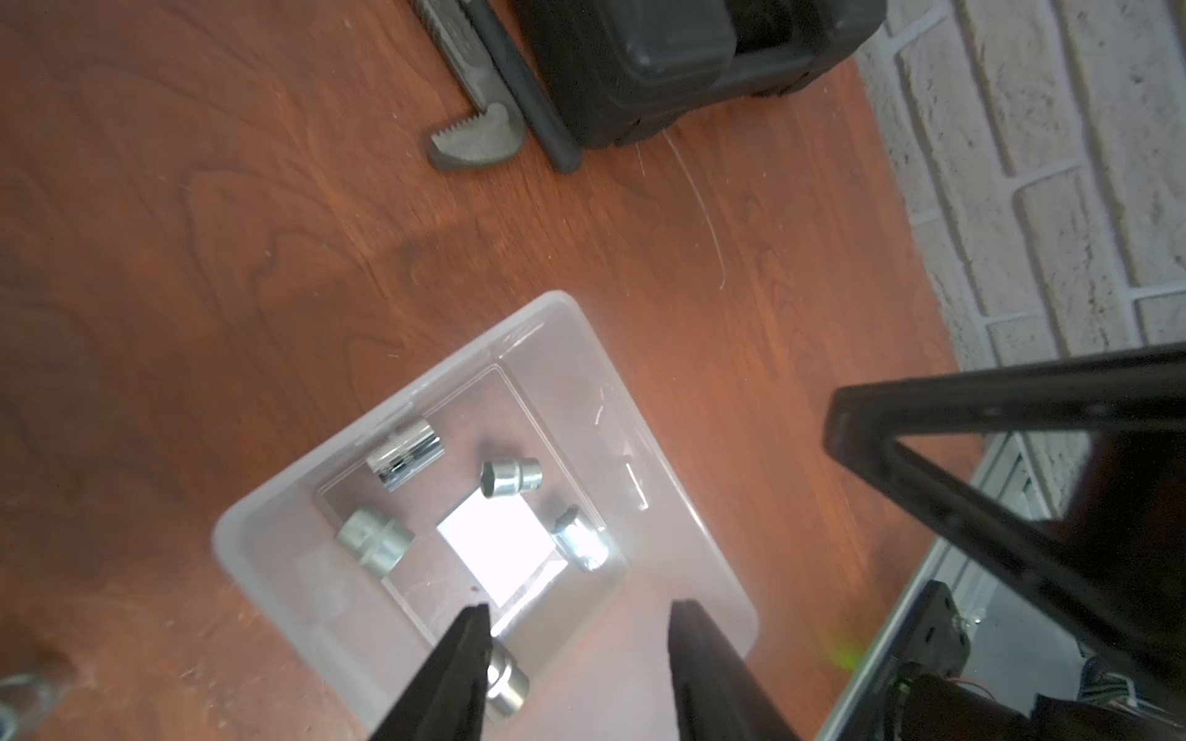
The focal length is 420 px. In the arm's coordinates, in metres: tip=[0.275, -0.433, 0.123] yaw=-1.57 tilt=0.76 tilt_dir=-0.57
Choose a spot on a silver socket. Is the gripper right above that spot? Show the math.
Silver socket: at (513, 477)
Where the gripper would land: (478, 532)
Offset right in the picture: about 0.014 m
Offset up in the picture: about 0.023 m
Picture right, in the arm's axes = (cos(yaw), sin(yaw)) = (cos(-1.57), sin(-1.57)) = (0.001, -1.000)
Picture up, in the arm's axes = (-sin(yaw), cos(yaw)) = (1.000, 0.001)
Move = offset right * picture right + offset up * picture up = 0.014 * (0.001, -1.000) + 0.023 * (1.000, 0.001) = (0.023, -0.014) m
Target = tip + move = (0.275, -0.433) + (0.023, -0.014) = (0.298, -0.447) m
Distance to move = sqrt(0.023^2 + (-0.014)^2) = 0.027 m
Lined up (within 0.02 m)? 0.027 >= 0.02, so no
